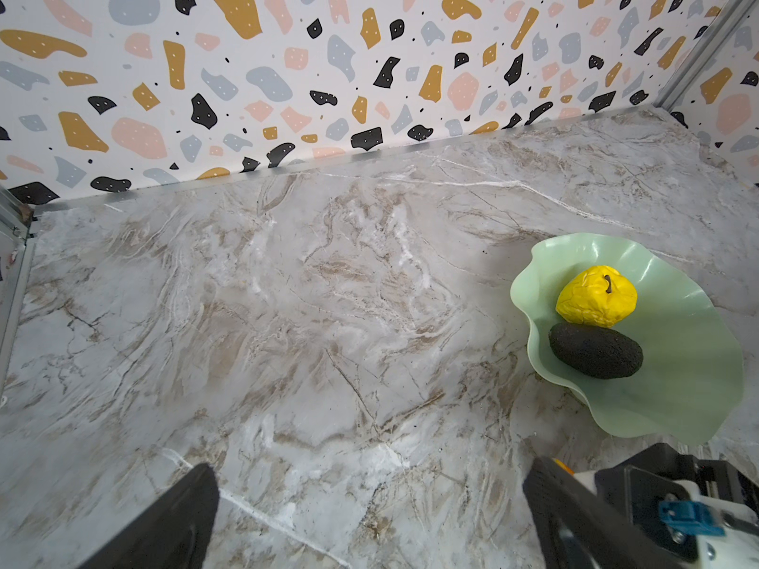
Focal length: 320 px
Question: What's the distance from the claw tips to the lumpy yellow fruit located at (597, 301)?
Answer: 34.4 centimeters.

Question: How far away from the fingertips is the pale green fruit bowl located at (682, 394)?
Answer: 39.6 centimeters.

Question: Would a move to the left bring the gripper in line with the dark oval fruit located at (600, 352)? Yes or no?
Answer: No.

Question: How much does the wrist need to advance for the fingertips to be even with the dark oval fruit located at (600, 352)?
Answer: 20.4 centimeters.

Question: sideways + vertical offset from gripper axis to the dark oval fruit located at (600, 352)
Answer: Right 23.9 centimeters, down 10.8 centimeters.

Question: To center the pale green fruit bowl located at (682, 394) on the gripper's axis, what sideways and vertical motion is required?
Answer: Right 32.1 centimeters, down 14.2 centimeters.

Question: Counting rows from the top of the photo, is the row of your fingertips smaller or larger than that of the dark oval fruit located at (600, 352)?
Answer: Larger.

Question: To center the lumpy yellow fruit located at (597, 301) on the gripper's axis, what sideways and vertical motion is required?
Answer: Right 24.2 centimeters, down 6.8 centimeters.

